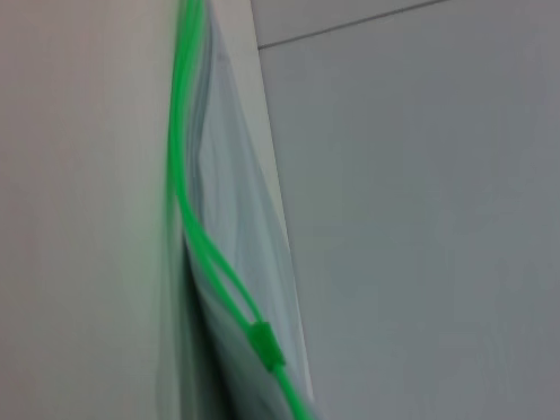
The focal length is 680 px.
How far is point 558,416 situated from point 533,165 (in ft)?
0.636

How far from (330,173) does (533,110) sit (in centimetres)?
16.8

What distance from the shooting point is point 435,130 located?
556 mm

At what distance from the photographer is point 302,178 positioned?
55.3cm

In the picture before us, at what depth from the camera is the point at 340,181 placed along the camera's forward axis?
1.787ft

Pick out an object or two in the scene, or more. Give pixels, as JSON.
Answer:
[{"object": "zipper", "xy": [267, 346]}]

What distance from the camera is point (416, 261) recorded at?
1.624 ft

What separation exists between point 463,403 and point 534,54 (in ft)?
0.977

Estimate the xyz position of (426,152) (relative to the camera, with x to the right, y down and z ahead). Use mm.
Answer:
(116, -45, 547)

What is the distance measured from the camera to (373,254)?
0.505 metres

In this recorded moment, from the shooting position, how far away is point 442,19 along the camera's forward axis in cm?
60.2

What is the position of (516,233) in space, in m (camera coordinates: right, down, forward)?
(0.170, 0.017, 0.498)

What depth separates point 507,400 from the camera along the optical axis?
17.25 inches

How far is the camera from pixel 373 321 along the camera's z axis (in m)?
0.480

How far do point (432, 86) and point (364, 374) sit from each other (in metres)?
0.251
